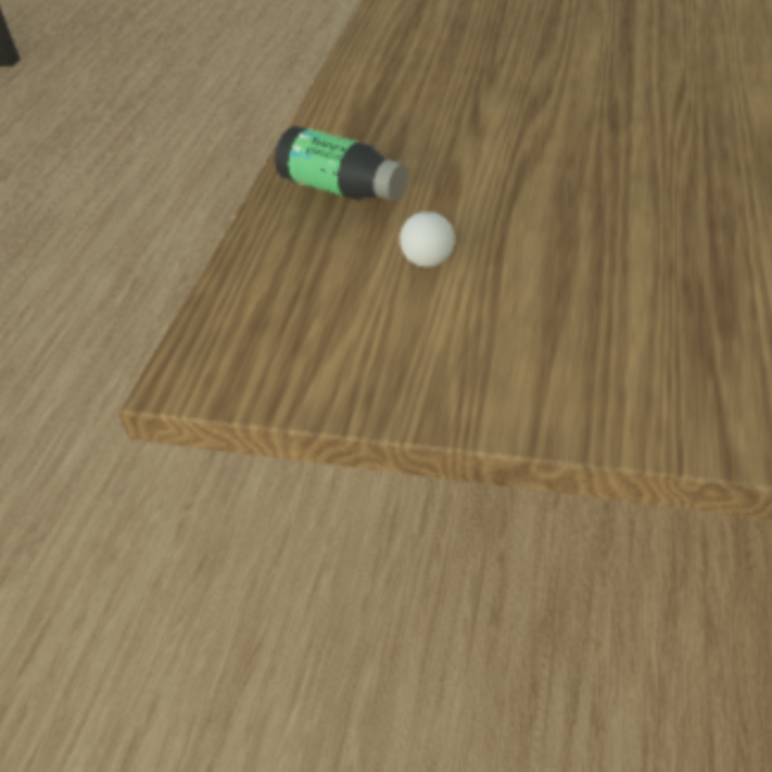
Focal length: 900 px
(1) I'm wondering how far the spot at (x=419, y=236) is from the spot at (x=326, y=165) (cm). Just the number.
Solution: 12.2
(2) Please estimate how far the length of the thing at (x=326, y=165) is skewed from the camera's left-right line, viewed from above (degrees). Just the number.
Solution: 33
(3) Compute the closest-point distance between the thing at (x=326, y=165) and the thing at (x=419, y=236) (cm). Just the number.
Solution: 4.6
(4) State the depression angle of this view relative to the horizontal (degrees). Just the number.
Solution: 46
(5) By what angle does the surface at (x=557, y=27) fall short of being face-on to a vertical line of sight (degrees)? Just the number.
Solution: 0
